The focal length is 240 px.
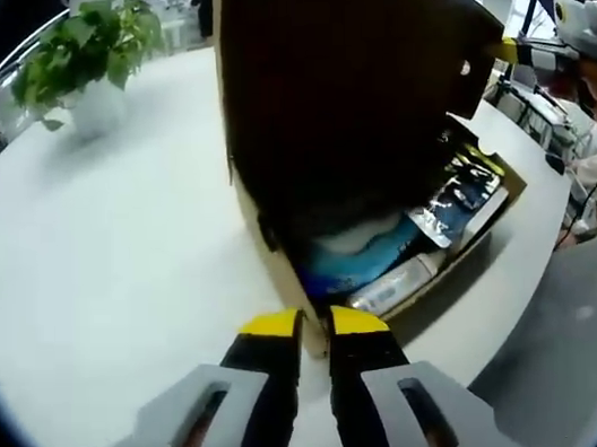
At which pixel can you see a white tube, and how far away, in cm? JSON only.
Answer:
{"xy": [397, 286], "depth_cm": 18.0}

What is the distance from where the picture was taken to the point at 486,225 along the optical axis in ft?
0.618

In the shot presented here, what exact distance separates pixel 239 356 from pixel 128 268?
0.210m

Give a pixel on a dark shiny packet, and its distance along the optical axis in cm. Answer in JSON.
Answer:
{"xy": [459, 200], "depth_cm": 19.1}

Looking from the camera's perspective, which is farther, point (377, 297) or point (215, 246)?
point (215, 246)

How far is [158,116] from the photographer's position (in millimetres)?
384

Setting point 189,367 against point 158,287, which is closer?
point 189,367

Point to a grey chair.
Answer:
(577,330)

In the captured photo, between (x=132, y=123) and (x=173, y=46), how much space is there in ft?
9.363

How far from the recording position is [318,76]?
0.160 metres

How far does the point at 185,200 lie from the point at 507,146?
692 mm

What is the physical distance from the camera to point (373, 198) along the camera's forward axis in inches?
8.46

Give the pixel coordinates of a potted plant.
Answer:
(92, 47)

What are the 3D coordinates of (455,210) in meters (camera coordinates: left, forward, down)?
(-0.144, 0.186, -0.009)

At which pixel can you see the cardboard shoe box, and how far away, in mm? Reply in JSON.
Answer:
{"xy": [284, 262], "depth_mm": 135}

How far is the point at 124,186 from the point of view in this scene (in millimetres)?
273

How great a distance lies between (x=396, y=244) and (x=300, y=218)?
8.8 centimetres

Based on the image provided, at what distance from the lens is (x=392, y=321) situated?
0.192 meters

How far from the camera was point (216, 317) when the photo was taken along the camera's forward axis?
19.0 centimetres

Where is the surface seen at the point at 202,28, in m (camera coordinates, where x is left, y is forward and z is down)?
(1.085, 1.764, -2.042)

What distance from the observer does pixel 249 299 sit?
0.663ft

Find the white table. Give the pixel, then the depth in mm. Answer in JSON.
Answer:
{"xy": [114, 262], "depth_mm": 208}
